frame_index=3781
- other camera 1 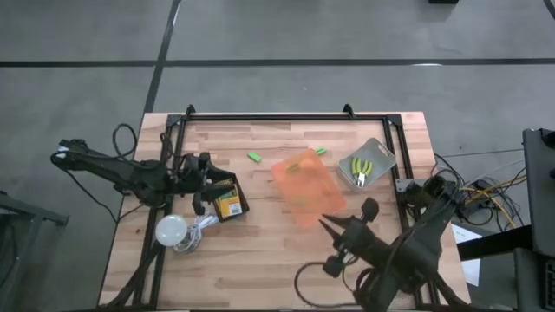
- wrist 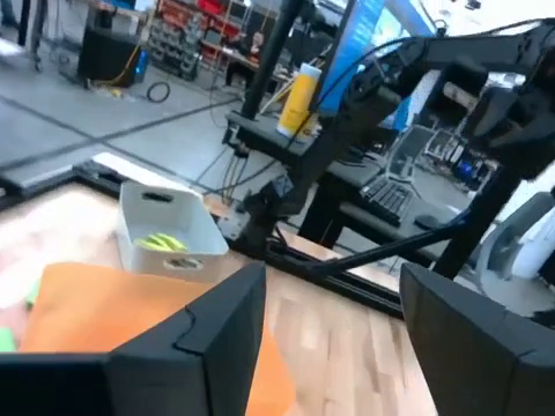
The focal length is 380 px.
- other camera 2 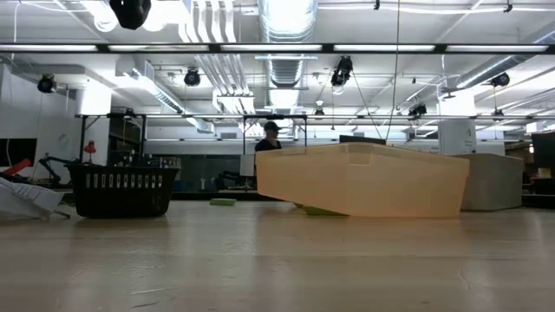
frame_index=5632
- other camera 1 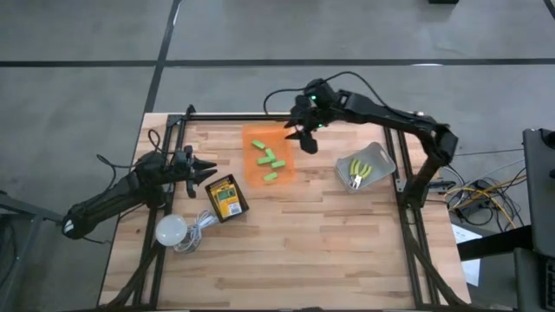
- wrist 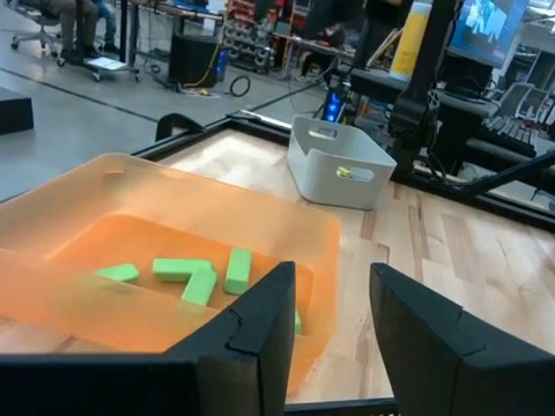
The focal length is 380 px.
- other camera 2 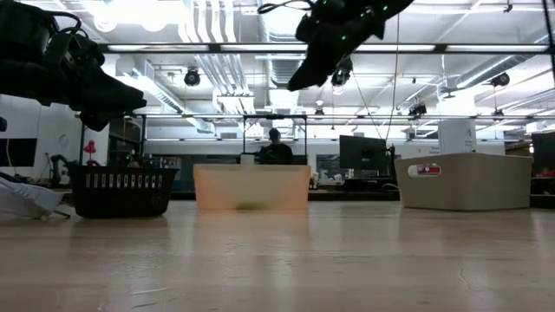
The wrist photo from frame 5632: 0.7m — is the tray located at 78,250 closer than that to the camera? yes
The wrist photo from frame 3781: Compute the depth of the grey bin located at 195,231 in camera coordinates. 0.68m
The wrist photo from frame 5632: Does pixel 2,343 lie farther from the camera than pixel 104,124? no
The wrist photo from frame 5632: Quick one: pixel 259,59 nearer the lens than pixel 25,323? no
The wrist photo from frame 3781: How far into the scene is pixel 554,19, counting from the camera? 0.39m
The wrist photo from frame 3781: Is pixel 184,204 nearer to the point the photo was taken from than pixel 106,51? yes
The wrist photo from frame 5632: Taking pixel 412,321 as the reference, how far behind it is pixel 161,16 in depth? 3.51m
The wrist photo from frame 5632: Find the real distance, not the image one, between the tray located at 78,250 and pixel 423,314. 0.33m
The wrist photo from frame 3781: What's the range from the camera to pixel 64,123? 2.98m
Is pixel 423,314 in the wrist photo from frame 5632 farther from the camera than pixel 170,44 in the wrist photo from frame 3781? no
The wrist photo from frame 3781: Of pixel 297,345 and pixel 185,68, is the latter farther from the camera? yes
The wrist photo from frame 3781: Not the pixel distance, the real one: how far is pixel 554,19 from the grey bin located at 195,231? 0.59m
